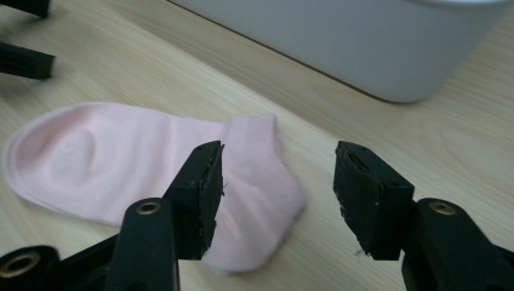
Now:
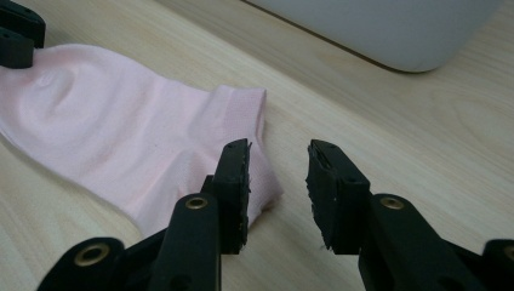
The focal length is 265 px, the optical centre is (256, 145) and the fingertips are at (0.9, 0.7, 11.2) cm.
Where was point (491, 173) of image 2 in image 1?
[477, 200]
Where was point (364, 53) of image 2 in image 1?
[355, 85]
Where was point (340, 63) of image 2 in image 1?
[333, 94]
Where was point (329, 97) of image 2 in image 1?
[324, 129]
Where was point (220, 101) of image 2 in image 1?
[236, 129]
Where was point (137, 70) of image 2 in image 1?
[150, 114]
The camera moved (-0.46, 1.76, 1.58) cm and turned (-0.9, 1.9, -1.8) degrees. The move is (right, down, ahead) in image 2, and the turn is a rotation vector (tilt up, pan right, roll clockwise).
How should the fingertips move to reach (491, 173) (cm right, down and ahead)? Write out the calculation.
In image 1: (477, 200)
Lens distortion: small
Corrected for the turn = (477, 200) rotated by (0.9, -1.9, 1.8) degrees = (460, 201)
Disparity in x = 460 − 491 = -31 px
Pixels from centre = 460 − 256 = 204 px
Depth = (focal length × move right − pixels from centre × move ahead) ÷ disparity = (265 × (-0.46) − 204 × 1.58) ÷ (-31) = (-121.9 − 322.32) ÷ (-31) = -444.22 ÷ (-31) = 14.3 cm
Right of the camera ≈ 12.9 cm
Down from the camera ≈ 1.6 cm
Offset = (right, down, depth) − fingertips = (12.9, 1.6, 14.3) − (0.9, 0.7, 11.2) = (12.0, 0.9, 3.1) cm
Between the fingers? no
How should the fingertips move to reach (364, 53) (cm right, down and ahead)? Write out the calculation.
In image 1: (355, 85)
Lens distortion: small
Corrected for the turn = (355, 85) rotated by (0.9, -1.9, 1.8) degrees = (347, 84)
Disparity in y = 84 − 53 = 31 px
Pixels from centre = 84 − 145 = -61 px
Depth = (focal length × move down − pixels from centre × move ahead) ÷ disparity = (265 × 1.76 − (-61) × 1.58) ÷ 31 = (466.4 − (-96.38)) ÷ 31 = 562.78 ÷ 31 = 18.2 cm
Right of the camera = (x − centre x) × depth ÷ focal length = (364 − 256) × 18.2 ÷ 265 = 7.4 cm
Down from the camera = (y − centre y) × depth ÷ focal length = (53 − 145) × 18.2 ÷ 265 = -6.3 cm
Offset = (right, down, depth) − fingertips = (7.4, -6.3, 18.2) − (0.9, 0.7, 11.2) = (6.5, -7.0, 7.0) cm
Between the fingers? no
